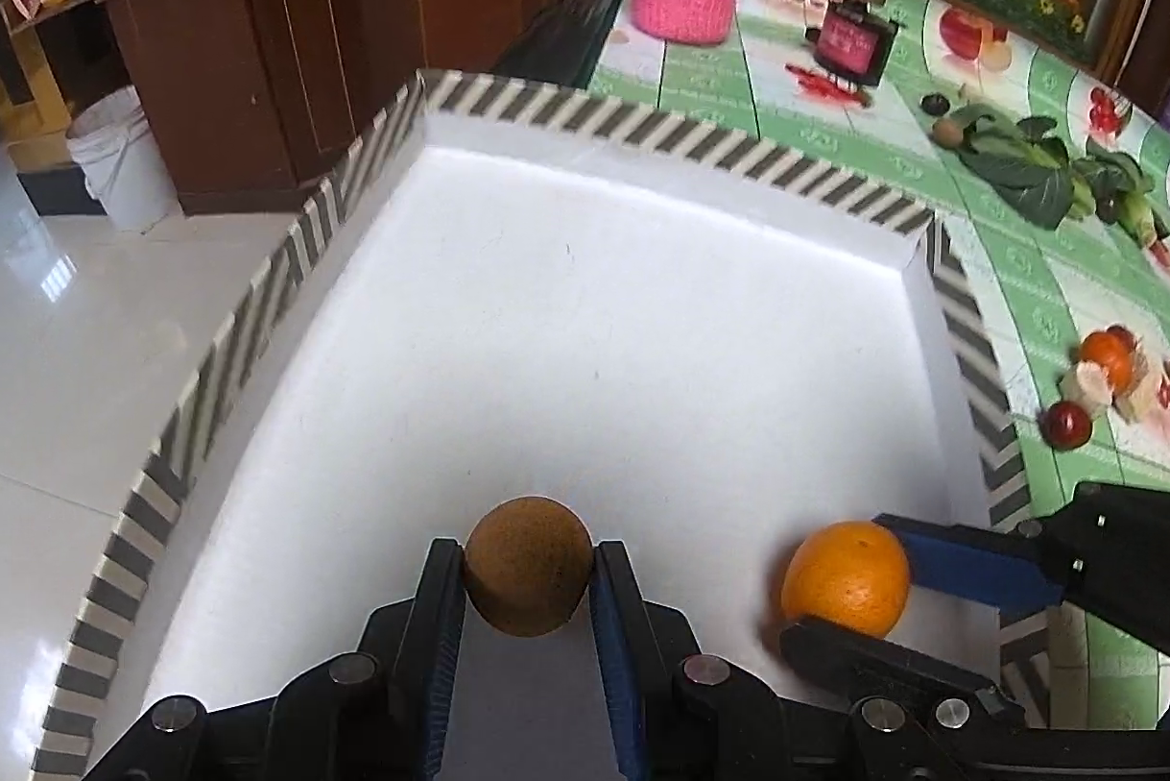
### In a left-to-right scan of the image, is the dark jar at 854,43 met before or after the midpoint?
After

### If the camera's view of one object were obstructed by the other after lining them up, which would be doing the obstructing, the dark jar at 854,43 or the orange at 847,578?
The orange

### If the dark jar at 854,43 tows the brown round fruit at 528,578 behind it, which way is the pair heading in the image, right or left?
Right

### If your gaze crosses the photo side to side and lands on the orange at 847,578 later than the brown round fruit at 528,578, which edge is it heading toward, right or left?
Right

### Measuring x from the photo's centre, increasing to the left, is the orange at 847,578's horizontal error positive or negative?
Negative

